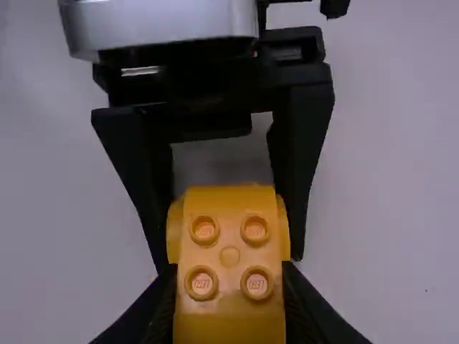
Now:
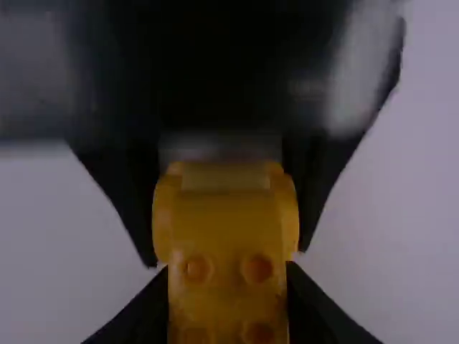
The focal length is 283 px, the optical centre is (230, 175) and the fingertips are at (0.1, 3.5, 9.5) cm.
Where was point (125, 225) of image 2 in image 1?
[144, 230]
